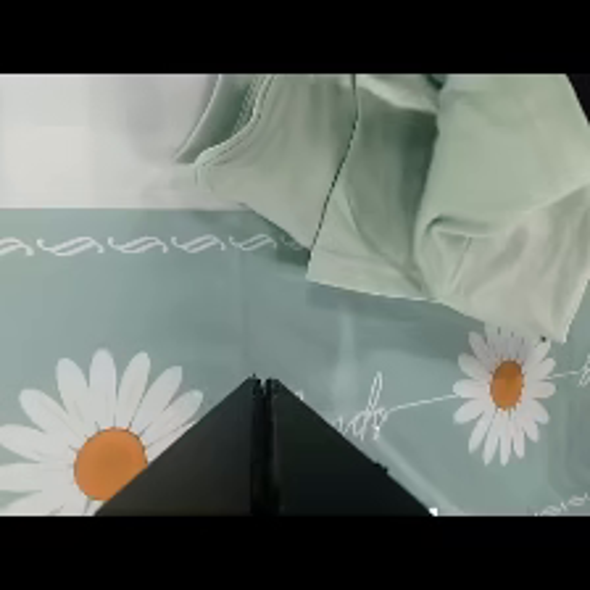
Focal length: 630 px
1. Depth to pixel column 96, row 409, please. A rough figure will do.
approx. 32cm
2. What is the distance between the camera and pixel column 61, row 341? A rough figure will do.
approx. 31cm
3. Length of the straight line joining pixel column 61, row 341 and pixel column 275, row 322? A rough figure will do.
approx. 12cm
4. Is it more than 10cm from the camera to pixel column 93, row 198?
yes
